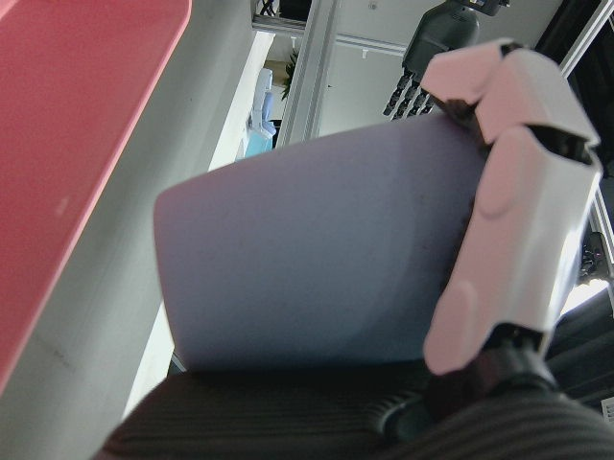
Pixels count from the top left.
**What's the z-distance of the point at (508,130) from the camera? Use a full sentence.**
The scene depth at the point at (508,130) is 107 mm.

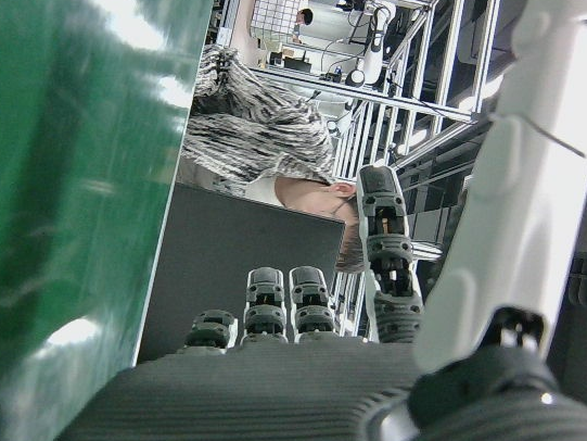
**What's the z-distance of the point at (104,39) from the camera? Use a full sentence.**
The scene depth at the point at (104,39) is 134 mm.

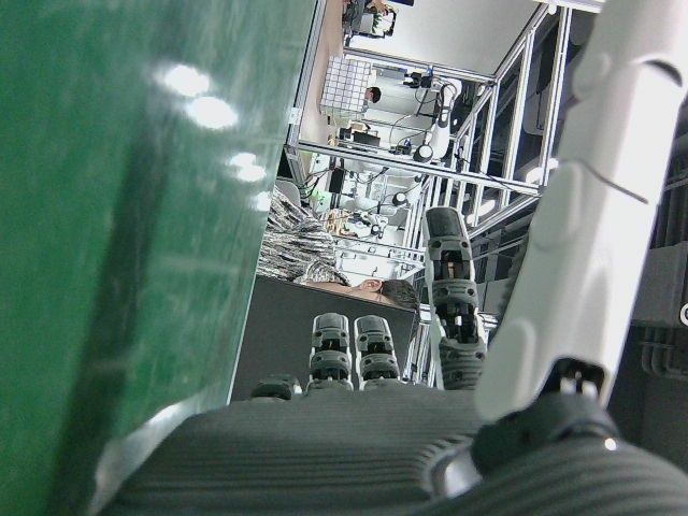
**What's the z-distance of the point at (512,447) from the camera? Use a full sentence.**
The scene depth at the point at (512,447) is 99 mm.

